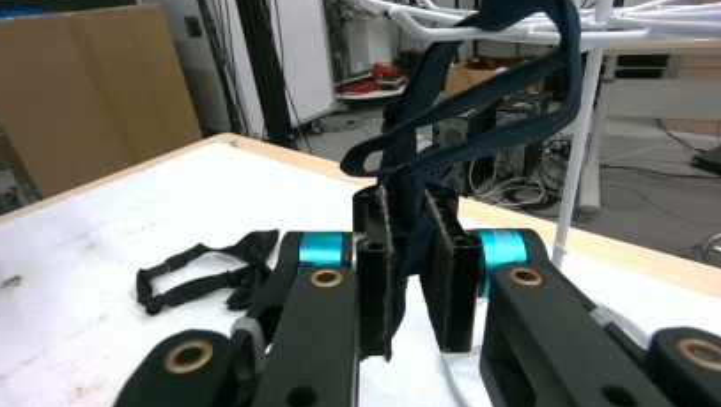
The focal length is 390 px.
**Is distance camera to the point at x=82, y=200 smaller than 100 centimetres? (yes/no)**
yes

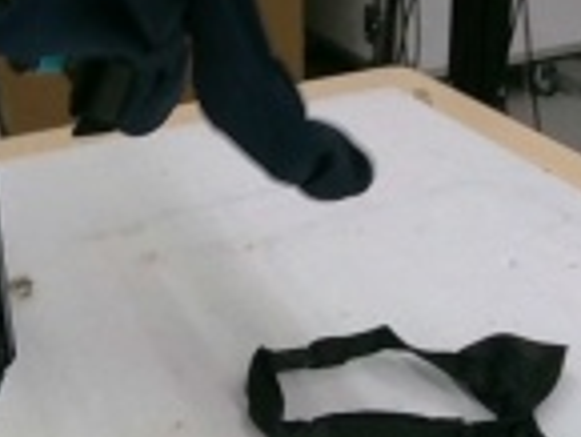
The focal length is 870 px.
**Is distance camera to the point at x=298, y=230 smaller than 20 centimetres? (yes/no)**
no

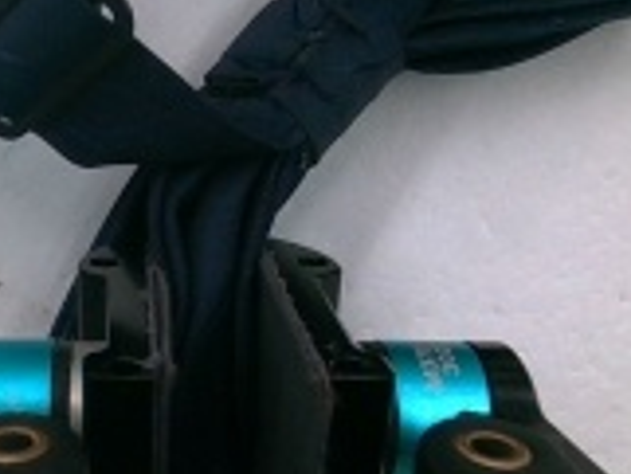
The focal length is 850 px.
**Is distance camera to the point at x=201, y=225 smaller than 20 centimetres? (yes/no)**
yes

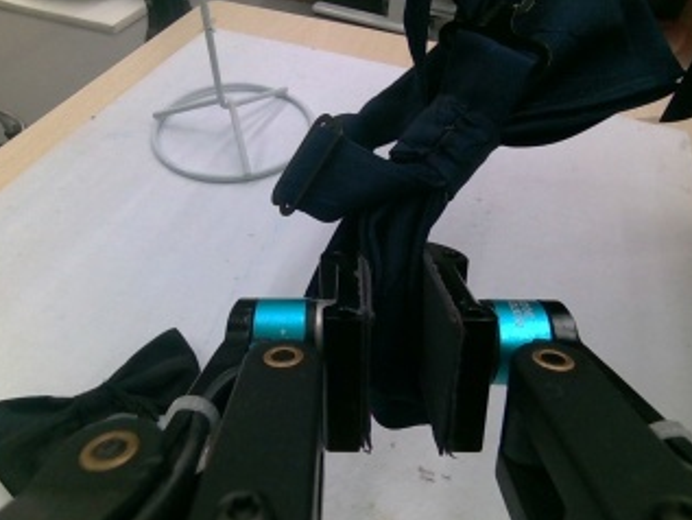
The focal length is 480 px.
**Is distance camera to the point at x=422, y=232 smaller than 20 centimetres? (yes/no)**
yes

